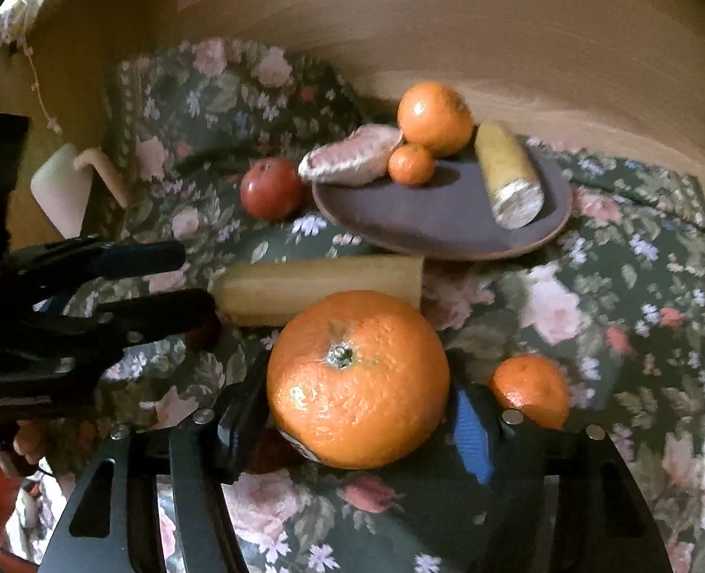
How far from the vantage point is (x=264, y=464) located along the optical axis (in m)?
0.108

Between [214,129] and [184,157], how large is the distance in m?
0.049

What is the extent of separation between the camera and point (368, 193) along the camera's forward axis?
21.3cm

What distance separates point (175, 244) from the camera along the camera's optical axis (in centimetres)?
14.9

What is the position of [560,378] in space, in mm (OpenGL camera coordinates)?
(75, -34, -86)

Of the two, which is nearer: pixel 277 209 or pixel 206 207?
pixel 277 209

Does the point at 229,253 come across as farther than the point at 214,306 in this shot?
Yes

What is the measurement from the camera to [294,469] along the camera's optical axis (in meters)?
0.109

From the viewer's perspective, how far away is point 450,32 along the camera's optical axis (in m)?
0.207

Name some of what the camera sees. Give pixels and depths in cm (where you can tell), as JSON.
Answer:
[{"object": "red apple", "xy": [270, 188], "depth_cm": 19.8}, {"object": "large orange", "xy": [359, 375], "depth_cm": 7.6}, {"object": "dark plate", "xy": [442, 214], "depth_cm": 19.0}, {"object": "cream mug", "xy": [63, 190]}, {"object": "small mandarin", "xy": [530, 387], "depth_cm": 8.6}]

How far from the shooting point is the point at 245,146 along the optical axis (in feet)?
0.882

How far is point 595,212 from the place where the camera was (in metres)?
0.172

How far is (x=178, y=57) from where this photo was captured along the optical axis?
7.86 inches

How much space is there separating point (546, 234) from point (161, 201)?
14.62 inches

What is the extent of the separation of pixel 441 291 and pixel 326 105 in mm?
236

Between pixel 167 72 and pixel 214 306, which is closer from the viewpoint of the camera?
pixel 214 306

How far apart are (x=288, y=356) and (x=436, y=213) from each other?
5.72 inches

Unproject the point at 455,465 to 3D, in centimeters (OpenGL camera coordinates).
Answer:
(4.1, -7.2, -10.0)
